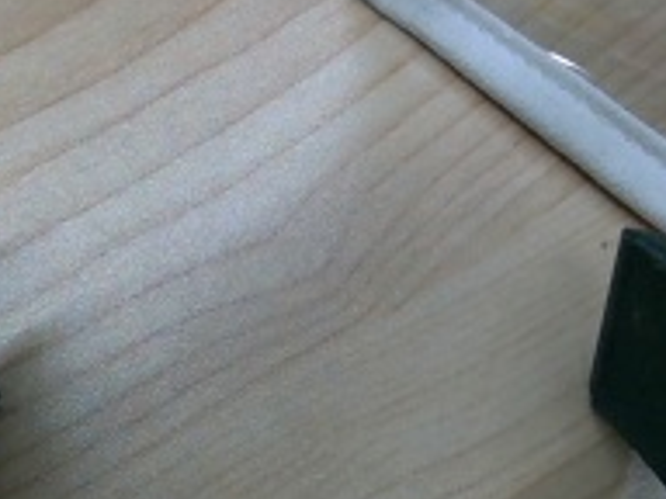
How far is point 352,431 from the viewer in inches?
3.94

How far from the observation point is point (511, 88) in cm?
12.5

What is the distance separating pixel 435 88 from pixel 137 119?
0.049 metres

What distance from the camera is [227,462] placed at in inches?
3.78

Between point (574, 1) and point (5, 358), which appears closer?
point (5, 358)

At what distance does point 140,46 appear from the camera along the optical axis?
126 mm

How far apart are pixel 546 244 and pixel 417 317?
24 mm

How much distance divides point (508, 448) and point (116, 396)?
0.053 meters

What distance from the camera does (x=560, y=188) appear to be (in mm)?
122

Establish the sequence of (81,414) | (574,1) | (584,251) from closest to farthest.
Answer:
(81,414)
(584,251)
(574,1)

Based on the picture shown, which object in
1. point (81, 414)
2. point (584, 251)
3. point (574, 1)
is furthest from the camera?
point (574, 1)

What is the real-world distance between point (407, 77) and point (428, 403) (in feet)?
0.182

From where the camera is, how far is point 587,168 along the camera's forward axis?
121mm

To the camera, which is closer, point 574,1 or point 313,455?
point 313,455

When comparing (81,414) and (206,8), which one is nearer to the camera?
(81,414)

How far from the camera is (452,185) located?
120 mm

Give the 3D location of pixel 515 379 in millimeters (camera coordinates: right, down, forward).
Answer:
(25, 18, 106)

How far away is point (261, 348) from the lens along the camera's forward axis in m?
0.104

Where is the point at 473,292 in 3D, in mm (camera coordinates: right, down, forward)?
(20, 6, 112)

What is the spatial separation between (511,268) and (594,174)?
21mm

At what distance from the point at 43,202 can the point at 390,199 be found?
53 millimetres

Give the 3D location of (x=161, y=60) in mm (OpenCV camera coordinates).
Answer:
(-29, -31, 125)

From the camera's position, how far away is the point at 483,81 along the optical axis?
0.415 ft
